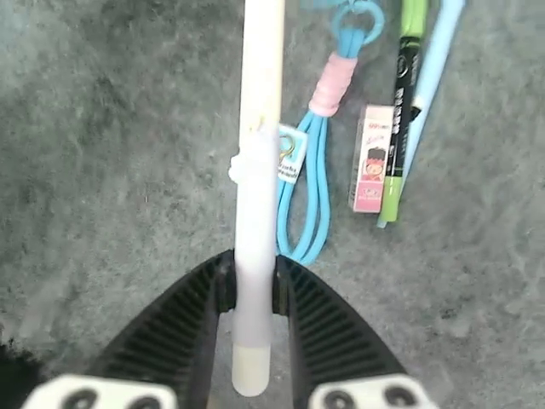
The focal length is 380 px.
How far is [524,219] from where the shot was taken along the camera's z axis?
244mm

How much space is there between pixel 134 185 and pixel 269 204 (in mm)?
125

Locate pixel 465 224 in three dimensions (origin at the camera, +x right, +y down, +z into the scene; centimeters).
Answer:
(11.5, 1.2, 24.1)

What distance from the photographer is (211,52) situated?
0.679 feet

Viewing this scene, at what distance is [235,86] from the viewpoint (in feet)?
0.695

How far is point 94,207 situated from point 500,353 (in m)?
0.278

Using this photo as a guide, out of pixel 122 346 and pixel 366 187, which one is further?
pixel 366 187

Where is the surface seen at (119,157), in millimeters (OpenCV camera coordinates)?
(-90, -27, 216)

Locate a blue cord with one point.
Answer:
(324, 214)

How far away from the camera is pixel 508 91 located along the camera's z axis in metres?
0.225

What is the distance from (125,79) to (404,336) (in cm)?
23.0

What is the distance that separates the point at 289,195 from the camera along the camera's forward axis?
0.738ft

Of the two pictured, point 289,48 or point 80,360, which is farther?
point 80,360

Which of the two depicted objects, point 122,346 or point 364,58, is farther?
point 364,58

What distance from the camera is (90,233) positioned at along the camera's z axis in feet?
0.734

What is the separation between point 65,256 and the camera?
226mm

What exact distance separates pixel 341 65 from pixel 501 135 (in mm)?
109

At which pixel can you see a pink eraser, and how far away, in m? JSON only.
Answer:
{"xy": [372, 157], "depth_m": 0.213}

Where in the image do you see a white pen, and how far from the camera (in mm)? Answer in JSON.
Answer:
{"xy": [260, 128], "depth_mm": 121}

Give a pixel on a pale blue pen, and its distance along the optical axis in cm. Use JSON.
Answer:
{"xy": [434, 77], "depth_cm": 21.4}

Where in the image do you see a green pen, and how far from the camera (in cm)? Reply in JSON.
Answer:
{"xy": [400, 102], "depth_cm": 21.0}

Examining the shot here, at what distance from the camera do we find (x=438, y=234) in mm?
241
